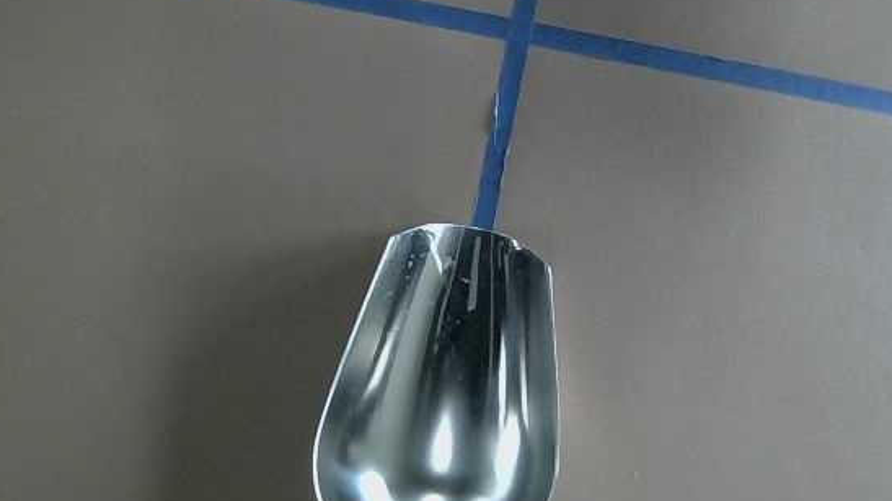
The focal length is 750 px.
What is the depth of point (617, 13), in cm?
33.9
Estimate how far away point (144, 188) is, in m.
0.337
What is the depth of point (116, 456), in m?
0.342
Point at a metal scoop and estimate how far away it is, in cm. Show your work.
Location: (434, 454)
Opposite edges: (315, 465), (556, 465)
Size in the image = 556 − 315 = 241 px
Physical size ≈ 9.8 cm
Distance from the camera = focal length × physical size ÷ size in the image = 750 × 9.8 ÷ 241 = 30.5 cm
